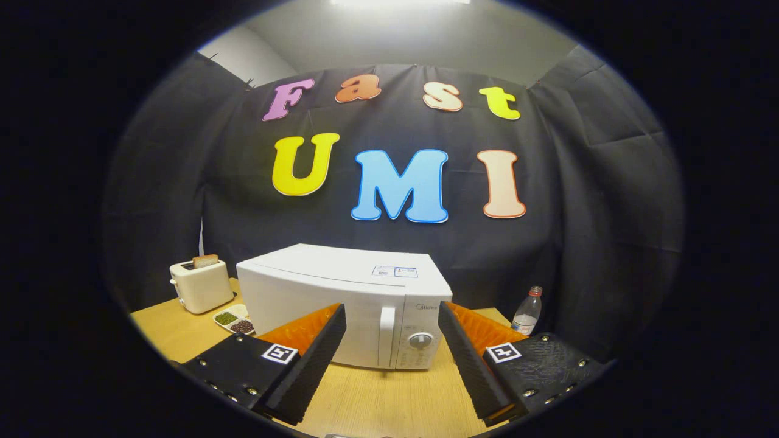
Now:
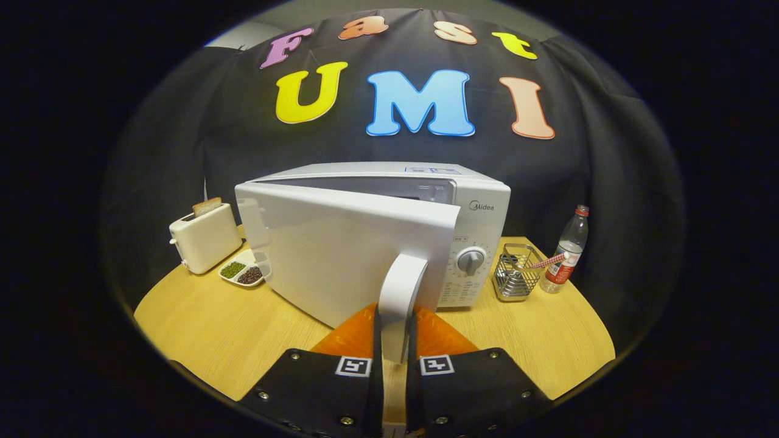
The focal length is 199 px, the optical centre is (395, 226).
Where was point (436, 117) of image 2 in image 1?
[413, 203]
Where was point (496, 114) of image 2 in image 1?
[470, 196]
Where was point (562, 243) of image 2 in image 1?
[516, 318]
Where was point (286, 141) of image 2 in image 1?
[279, 210]
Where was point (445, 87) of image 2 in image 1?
[424, 171]
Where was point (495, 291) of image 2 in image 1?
[450, 357]
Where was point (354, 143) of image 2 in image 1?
[339, 222]
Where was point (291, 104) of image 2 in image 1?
[287, 174]
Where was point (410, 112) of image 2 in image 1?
[391, 198]
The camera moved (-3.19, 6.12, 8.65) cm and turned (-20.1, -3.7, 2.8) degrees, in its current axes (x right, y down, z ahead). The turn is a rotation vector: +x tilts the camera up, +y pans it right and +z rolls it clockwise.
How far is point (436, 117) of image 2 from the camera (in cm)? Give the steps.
In image 1: (413, 203)
Lens distortion: too large to triangulate
Estimated depth ≈ 53.2 cm
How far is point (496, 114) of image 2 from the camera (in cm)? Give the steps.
In image 1: (470, 196)
Lens distortion: too large to triangulate
Estimated depth ≈ 47.9 cm
